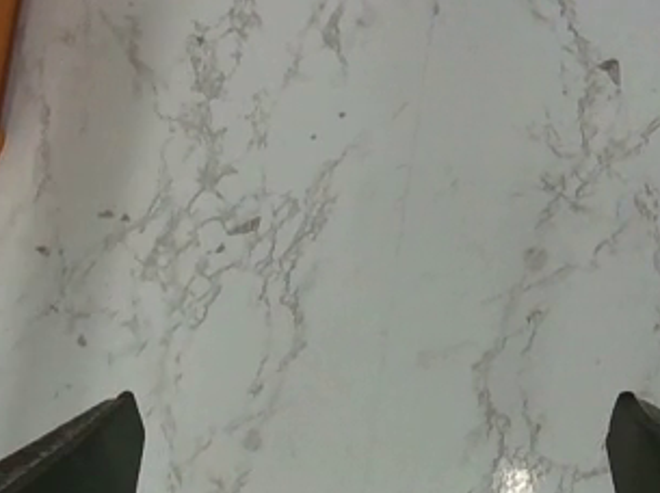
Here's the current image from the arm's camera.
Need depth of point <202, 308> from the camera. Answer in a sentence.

It's roughly 0.541 meters from the lens.

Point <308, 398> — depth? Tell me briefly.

Roughly 0.480 meters.

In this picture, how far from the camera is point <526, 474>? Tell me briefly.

Roughly 0.401 meters.

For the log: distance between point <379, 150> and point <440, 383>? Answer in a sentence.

That's roughly 0.146 meters.

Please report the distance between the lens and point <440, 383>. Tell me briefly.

0.439 meters or so.

